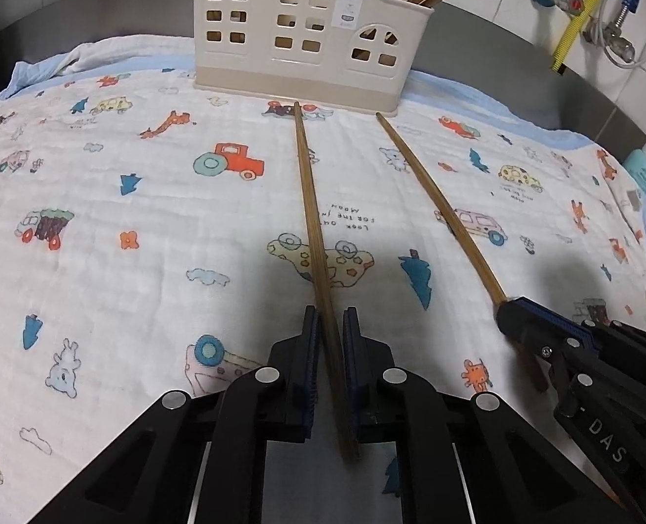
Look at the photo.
Of the white cloth at (131, 216) and the spot at pixel (322, 486), the one sitting further away is the white cloth at (131, 216).
From where the picture was taken, the wooden chopstick at (310, 202) is about 165 mm away.
Relative to the camera, the cream house-shaped utensil holder at (298, 25) sits at a depth of 175 mm.
The estimated depth of the spot at pixel (297, 12) from the camera is 166 mm.
The real-world distance between the cream house-shaped utensil holder at (298, 25) and the white cloth at (131, 216) is approximately 179 mm.
Depth comparison of the spot at pixel (107, 166) and the spot at pixel (211, 48): the farther is the spot at pixel (211, 48).
